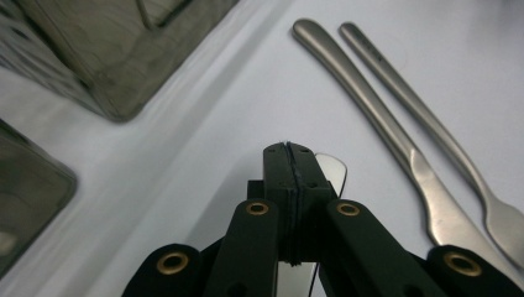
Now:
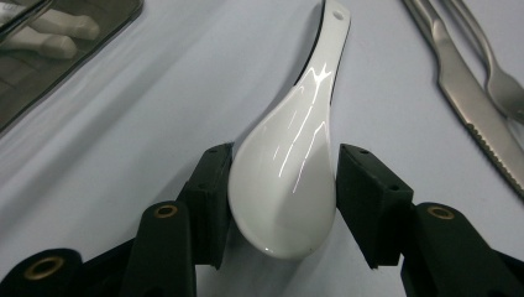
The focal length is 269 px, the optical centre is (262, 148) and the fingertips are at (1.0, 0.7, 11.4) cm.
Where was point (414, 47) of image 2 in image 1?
[395, 187]
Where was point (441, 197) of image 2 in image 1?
out of view
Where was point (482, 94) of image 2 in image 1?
[485, 242]
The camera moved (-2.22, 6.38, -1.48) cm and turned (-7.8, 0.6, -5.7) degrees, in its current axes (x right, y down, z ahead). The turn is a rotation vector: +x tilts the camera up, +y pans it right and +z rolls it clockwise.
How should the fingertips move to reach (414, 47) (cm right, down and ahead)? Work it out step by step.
In image 1: (395, 187)
Lens distortion: small
Corrected for the turn = (395, 187) rotated by (7.8, -0.6, 5.7) degrees = (387, 163)
Disparity in y = 163 - 47 = 116 px
Pixels from centre = 163 - 148 = 15 px
Depth = (focal length · move down - pixels from centre · move ahead) / disparity = (269 · 6.38 - 15 · (-1.48)) / 116 = (1716.22 - (-22.2)) / 116 = 1738.42 / 116 = 15.0 cm
Right of the camera = (x - centre x) · depth / focal length = (414 - 262) · 15.0 / 269 = 8.5 cm
Down from the camera = (y - centre y) · depth / focal length = (47 - 148) · 15.0 / 269 = -5.6 cm
Offset = (right, down, depth) - fingertips = (8.5, -5.6, 15.0) - (1.0, 0.7, 11.4) = (7.5, -6.3, 3.6) cm
Between the fingers? no
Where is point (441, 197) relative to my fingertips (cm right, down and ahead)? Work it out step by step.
In image 1: out of view, so can't triangulate
Estimated depth ≈ 12.3 cm
Right of the camera = (x - centre x) · depth / focal length = (441 - 262) · 12.3 / 269 = 8.2 cm
Down from the camera = (y - centre y) · depth / focal length = (197 - 148) · 12.3 / 269 = 2.2 cm
Offset = (right, down, depth) - fingertips = (8.2, 2.2, 12.3) - (1.0, 0.7, 11.4) = (7.2, 1.5, 0.9) cm
Between the fingers? no
